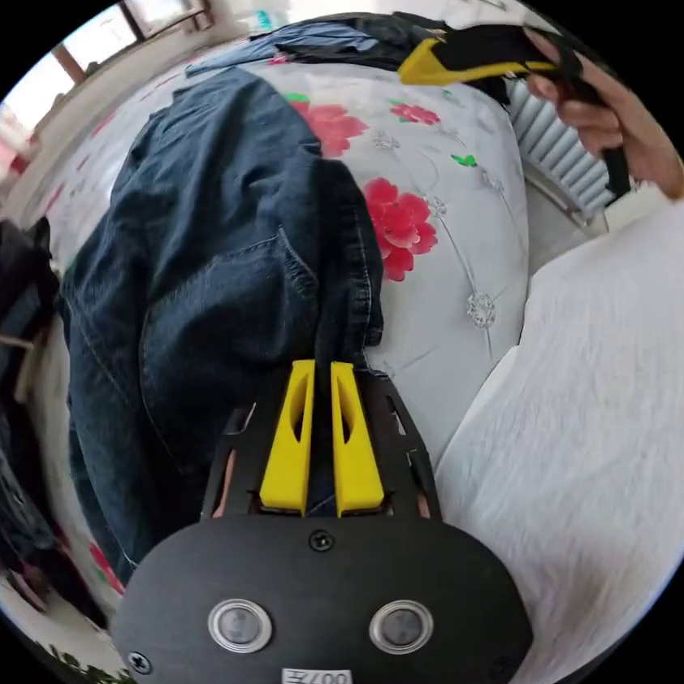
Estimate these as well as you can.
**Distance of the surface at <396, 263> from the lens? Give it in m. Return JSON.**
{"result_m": 0.123}

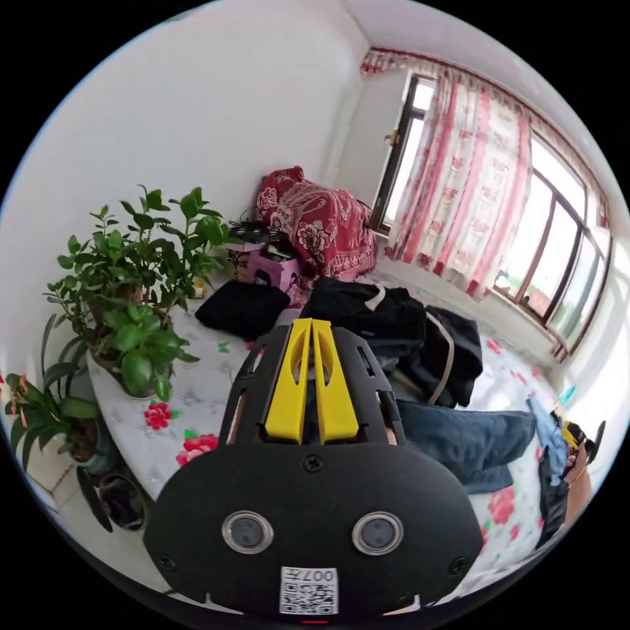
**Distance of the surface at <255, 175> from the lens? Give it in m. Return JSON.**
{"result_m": 0.851}

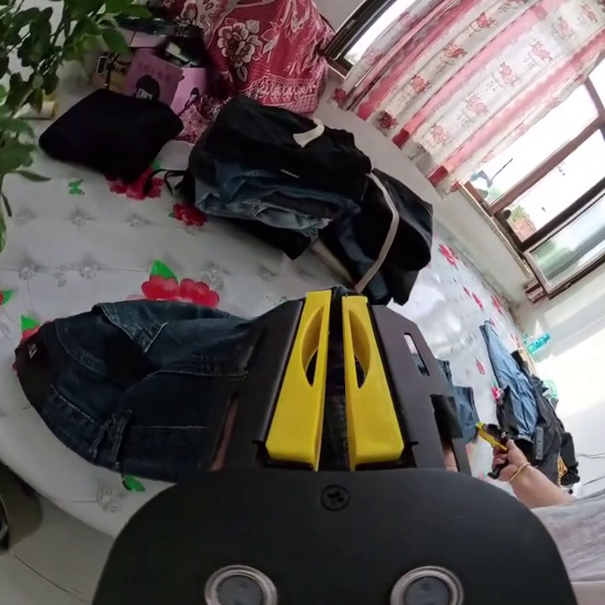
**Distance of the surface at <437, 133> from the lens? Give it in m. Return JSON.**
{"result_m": 1.292}

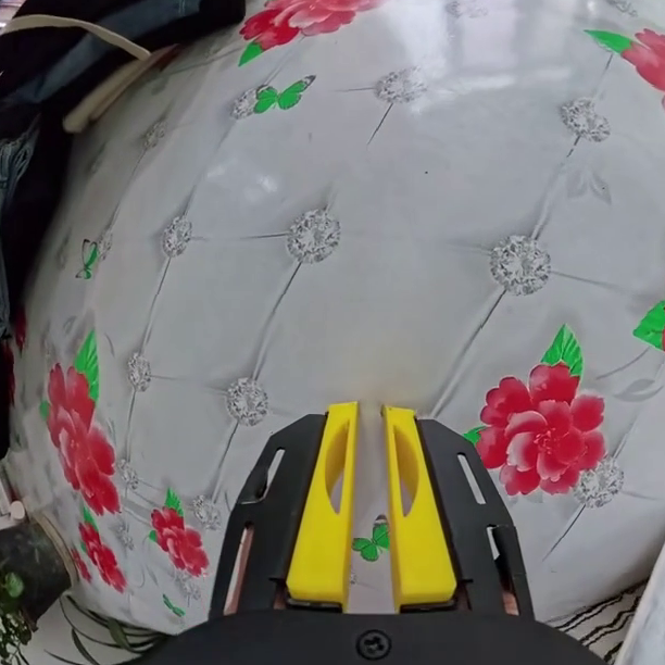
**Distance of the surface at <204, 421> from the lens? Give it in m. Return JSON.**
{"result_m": 0.208}

